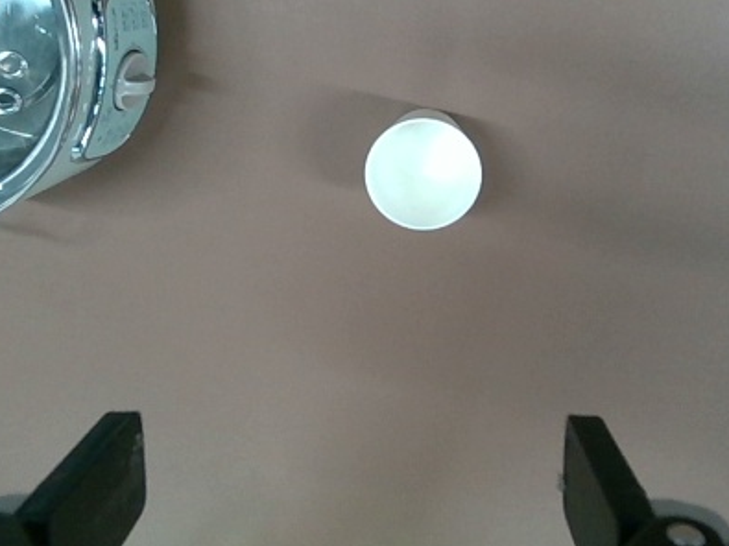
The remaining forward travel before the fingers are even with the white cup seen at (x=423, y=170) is 0.319 m.
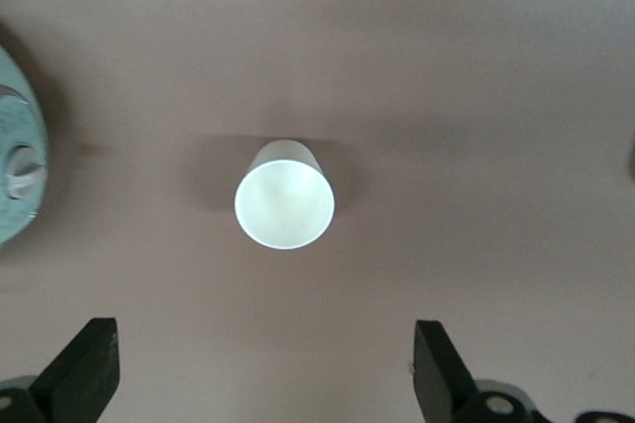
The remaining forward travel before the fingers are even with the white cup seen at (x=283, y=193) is 0.234 m.
